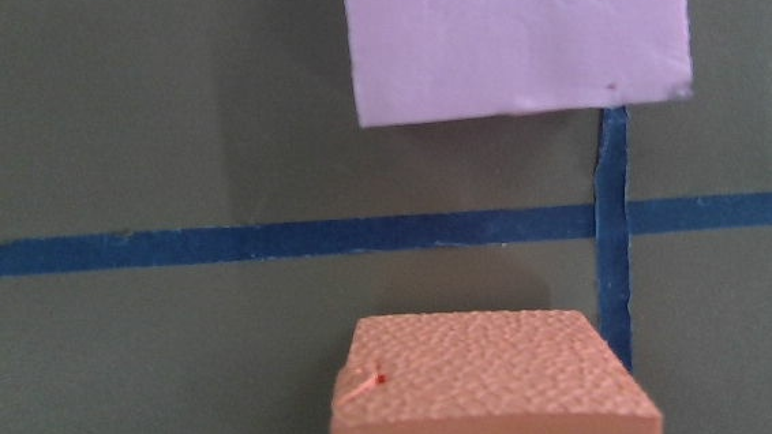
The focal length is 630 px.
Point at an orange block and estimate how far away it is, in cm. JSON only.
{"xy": [528, 380], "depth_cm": 12.4}
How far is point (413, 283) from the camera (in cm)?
17.6
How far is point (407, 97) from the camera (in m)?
0.113
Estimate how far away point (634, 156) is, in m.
0.179
